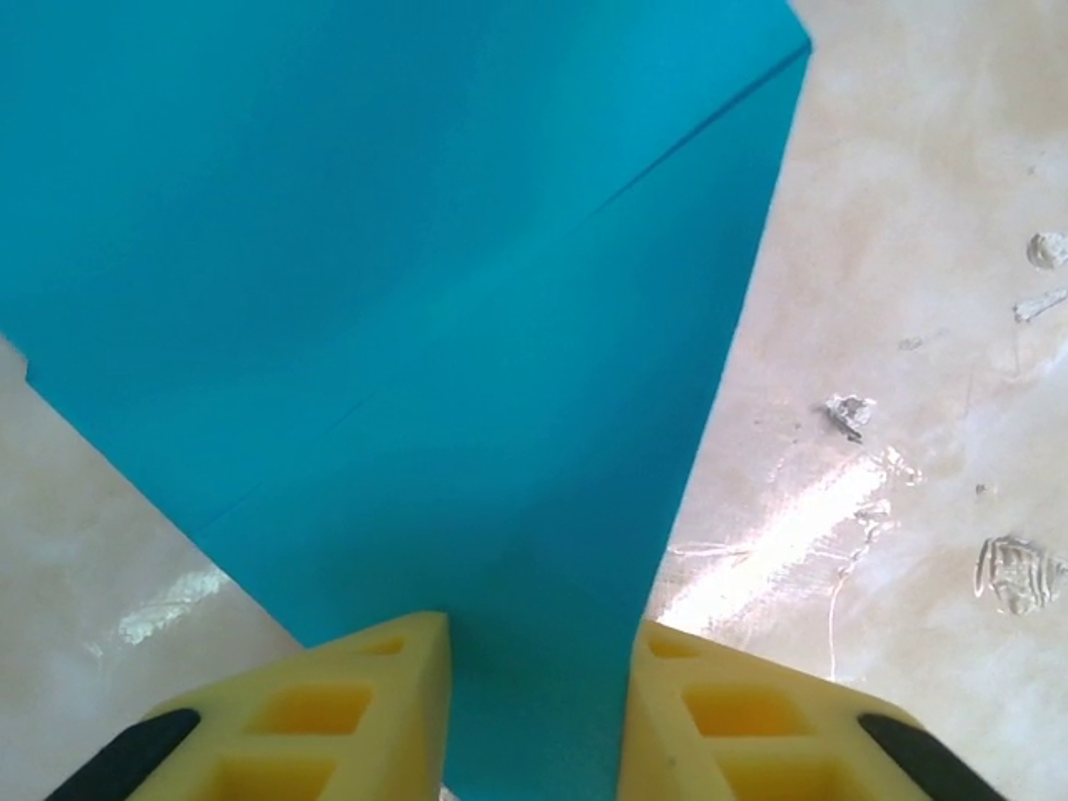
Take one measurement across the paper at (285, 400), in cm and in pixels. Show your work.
Actual size ≈ 10.3 cm
Edge pixels: (47, 400), (713, 400)
Size in the image = 713 − 47 = 666 px
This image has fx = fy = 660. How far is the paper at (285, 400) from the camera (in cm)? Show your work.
Distance from the camera = focal length × actual size / size in the image = 660 × 10.3 / 666 = 10.2 cm
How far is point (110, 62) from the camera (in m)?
0.09
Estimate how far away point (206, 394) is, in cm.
9.8
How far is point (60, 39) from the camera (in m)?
0.09
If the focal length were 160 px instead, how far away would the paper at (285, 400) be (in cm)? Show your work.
Distance from the camera = focal length × actual size / size in the image = 160 × 10.3 / 666 = 2.5 cm
